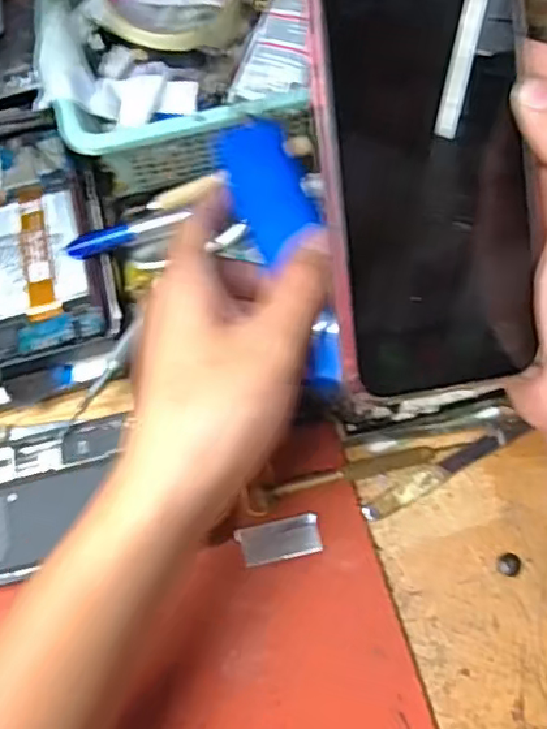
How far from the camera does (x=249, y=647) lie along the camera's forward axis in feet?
1.159

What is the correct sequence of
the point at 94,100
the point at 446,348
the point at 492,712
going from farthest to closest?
1. the point at 94,100
2. the point at 492,712
3. the point at 446,348

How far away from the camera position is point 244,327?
294mm

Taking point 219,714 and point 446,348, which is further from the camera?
point 219,714

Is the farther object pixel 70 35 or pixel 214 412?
pixel 70 35

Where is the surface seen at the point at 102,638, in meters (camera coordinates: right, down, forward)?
(-0.060, 0.095, 0.266)

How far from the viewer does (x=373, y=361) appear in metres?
0.245

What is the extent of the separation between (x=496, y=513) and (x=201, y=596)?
0.490ft

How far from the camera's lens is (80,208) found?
451mm

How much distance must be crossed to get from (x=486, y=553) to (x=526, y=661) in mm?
49

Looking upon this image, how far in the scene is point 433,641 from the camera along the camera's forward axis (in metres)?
0.353

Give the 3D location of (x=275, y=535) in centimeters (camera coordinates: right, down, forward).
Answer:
(0.1, 8.4, 37.5)

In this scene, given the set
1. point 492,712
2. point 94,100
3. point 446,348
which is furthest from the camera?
point 94,100

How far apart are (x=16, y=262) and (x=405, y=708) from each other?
12.24 inches

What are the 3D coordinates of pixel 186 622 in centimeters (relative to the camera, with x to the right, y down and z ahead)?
(-4.0, 12.0, 35.6)

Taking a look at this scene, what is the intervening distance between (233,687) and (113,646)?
3.83 inches

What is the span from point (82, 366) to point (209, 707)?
19.7 cm

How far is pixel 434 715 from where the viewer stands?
34.0 cm

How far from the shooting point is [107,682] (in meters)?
0.270

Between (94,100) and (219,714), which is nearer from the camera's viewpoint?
(219,714)

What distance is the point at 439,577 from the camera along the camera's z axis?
1.198ft

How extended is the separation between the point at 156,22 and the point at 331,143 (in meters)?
0.300

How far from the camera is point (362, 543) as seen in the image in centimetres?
37.3
